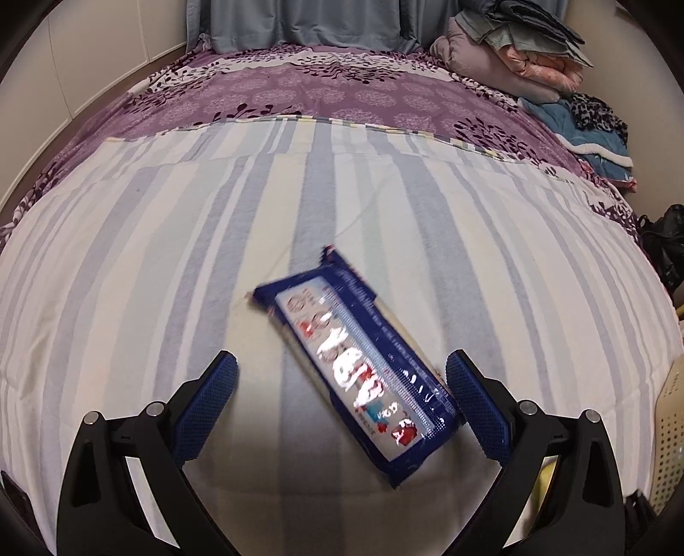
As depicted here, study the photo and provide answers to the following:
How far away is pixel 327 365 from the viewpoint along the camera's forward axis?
0.109m

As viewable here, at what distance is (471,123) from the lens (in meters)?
0.490

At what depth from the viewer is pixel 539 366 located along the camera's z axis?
4.79 inches

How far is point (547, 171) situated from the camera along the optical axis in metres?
0.444

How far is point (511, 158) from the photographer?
0.434m

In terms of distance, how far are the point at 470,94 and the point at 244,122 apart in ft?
2.424

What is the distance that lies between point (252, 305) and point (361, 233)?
0.272ft

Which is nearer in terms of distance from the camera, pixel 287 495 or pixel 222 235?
pixel 287 495

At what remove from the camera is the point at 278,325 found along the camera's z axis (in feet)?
0.419

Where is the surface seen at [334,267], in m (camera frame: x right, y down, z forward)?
(-0.003, -0.007, 0.135)

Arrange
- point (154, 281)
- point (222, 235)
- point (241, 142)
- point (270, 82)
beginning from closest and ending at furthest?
point (154, 281)
point (222, 235)
point (241, 142)
point (270, 82)

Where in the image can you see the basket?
(669, 428)

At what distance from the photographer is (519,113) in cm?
60.5

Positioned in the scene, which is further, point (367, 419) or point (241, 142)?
point (241, 142)

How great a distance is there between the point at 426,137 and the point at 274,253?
1.256ft

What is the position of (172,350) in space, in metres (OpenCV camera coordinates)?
(-0.089, 0.037, 0.117)

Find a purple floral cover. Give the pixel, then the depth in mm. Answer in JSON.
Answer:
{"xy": [342, 86], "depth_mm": 509}

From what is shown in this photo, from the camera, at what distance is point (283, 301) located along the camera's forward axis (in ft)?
0.417

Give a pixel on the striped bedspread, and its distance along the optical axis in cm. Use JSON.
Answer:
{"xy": [128, 278], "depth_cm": 13.9}

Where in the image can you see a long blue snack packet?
(325, 317)

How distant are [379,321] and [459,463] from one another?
8.2 centimetres
